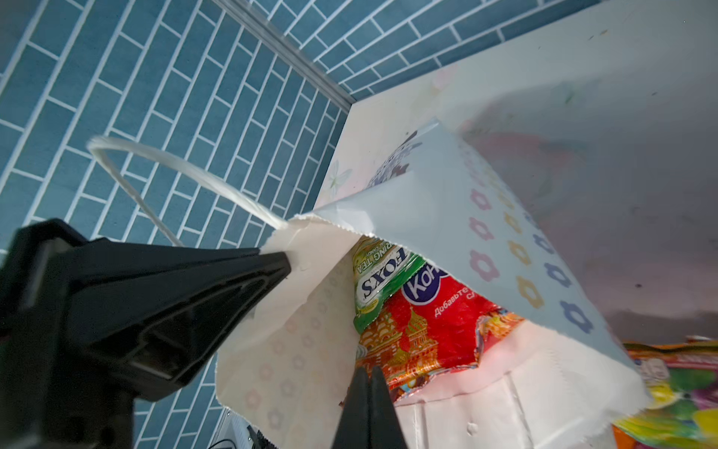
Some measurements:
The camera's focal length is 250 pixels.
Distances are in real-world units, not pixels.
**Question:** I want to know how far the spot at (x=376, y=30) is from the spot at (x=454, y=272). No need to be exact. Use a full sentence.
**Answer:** Measured in 3D, the distance from the spot at (x=376, y=30) to the spot at (x=454, y=272) is 0.55 m.

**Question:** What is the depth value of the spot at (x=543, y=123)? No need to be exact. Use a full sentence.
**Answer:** The range from the camera to the spot at (x=543, y=123) is 0.31 m.

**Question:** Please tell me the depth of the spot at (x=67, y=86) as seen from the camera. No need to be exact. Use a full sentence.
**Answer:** The estimated depth of the spot at (x=67, y=86) from the camera is 0.44 m.

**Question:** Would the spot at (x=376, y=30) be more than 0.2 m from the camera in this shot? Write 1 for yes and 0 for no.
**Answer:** 1

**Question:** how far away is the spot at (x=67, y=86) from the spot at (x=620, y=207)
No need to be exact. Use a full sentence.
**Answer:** The estimated distance from the spot at (x=67, y=86) to the spot at (x=620, y=207) is 0.81 m.

